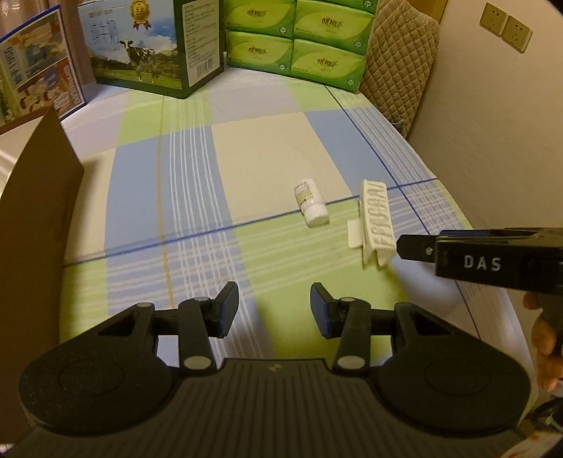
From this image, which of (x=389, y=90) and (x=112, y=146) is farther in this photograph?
(x=389, y=90)

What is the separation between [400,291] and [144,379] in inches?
10.24

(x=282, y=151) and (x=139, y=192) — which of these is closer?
(x=139, y=192)

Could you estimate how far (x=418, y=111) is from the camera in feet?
2.65

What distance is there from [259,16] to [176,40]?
164 millimetres

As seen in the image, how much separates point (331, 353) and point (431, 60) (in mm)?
846

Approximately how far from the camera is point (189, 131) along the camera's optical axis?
34.8cm

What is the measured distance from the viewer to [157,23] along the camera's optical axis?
27.5 cm

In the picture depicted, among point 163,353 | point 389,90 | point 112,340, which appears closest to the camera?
point 112,340

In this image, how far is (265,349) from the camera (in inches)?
8.30

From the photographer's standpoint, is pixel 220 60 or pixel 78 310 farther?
pixel 220 60

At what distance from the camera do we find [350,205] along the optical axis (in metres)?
0.30

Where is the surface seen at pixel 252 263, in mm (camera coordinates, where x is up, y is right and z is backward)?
(-39, -22, -254)

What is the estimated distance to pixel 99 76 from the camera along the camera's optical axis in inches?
16.01

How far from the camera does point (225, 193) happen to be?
0.30 metres

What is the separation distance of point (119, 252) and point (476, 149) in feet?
3.05

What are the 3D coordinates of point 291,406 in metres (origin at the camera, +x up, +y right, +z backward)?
(-0.039, 0.004, -0.046)

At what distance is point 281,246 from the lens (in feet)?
0.88

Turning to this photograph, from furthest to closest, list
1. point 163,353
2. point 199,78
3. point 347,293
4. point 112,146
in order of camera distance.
point 199,78, point 112,146, point 347,293, point 163,353

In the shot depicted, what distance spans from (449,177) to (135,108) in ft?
3.09

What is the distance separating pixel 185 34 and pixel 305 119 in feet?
0.77

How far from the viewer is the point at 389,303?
24.1 centimetres

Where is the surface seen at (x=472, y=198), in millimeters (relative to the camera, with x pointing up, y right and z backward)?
(86, 662, -695)
